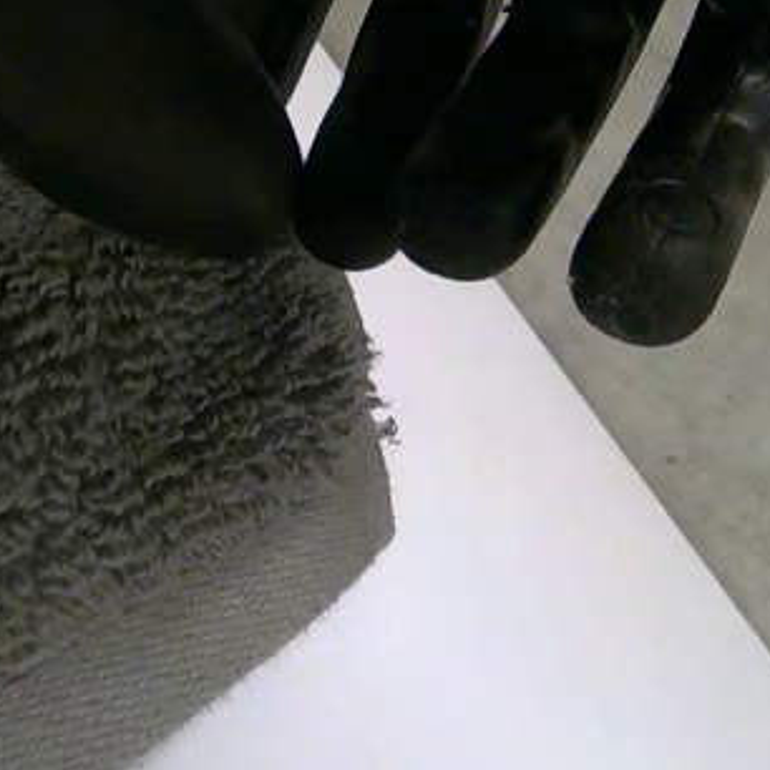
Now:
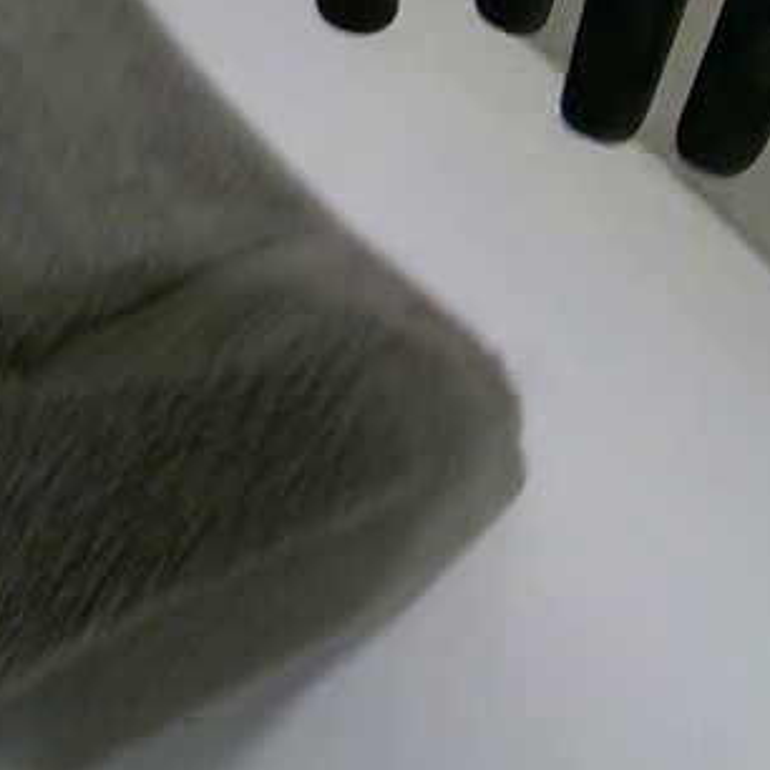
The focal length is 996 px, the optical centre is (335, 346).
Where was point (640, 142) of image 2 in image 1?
[502, 285]
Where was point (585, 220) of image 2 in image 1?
[396, 372]
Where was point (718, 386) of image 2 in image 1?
[510, 609]
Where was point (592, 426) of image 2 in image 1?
[306, 666]
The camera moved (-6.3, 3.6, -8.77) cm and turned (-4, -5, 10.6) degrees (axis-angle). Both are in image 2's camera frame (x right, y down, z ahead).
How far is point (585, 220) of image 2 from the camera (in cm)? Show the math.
Same point in image 1: (396, 372)
Lens distortion: small
Without the rotation = (396, 372) rotated by (4, 5, -10.6) degrees = (481, 283)
Disparity in x = 481 − 585 = -104 px
Pixels from centre = 481 − 335 = 146 px
Depth = (focal length × move right − pixels from centre × move ahead) / disparity = (996 × (-6.3) − 146 × (-8.77)) / (-104) = (-6274.8 − (-1280.42)) / (-104) = -4994.38 / (-104) = 48.0 cm
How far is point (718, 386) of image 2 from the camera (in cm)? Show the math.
Same point in image 1: (510, 609)
Lens distortion: small
Without the rotation = (510, 609) rotated by (4, 5, -10.6) degrees = (637, 496)
Disparity in y = 496 − 386 = 110 px
Pixels from centre = 496 − 346 = 150 px
Depth = (focal length × move down − pixels from centre × move ahead) / disparity = (996 × 3.6 − 150 × (-8.77)) / 110 = (3585.6 − (-1315.5)) / 110 = 4901.1 / 110 = 44.6 cm
